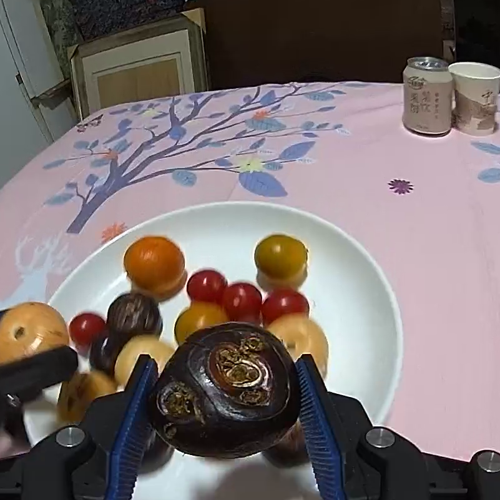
> How much is the width of the dark brown fruit?
A) 12.9 cm B) 4.3 cm C) 6.2 cm D) 8.9 cm
B
